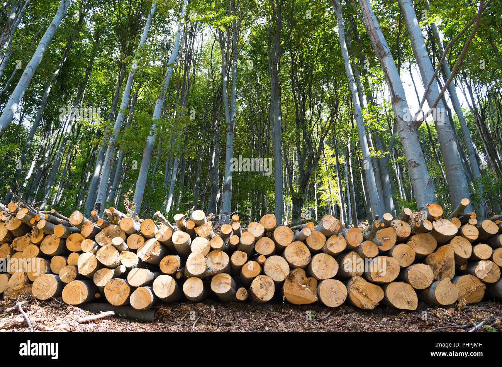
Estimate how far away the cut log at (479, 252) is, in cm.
304.3
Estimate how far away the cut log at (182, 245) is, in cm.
308.8
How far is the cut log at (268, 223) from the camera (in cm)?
330.7
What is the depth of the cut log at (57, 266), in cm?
326.8
